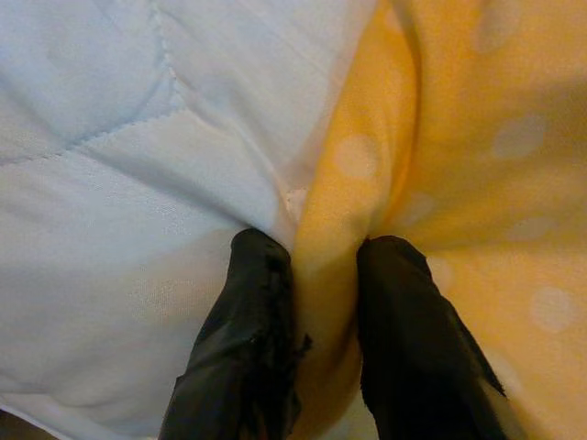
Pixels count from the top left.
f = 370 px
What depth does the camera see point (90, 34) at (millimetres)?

It's 87 millimetres away.

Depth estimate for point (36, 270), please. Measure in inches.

Roughly 3.6 inches from the viewpoint.

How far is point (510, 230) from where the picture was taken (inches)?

The depth is 3.6 inches.

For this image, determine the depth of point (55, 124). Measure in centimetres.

Roughly 8.9 centimetres.

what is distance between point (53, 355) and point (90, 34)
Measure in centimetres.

Estimated: 8.1 centimetres.

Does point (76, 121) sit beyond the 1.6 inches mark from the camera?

Yes

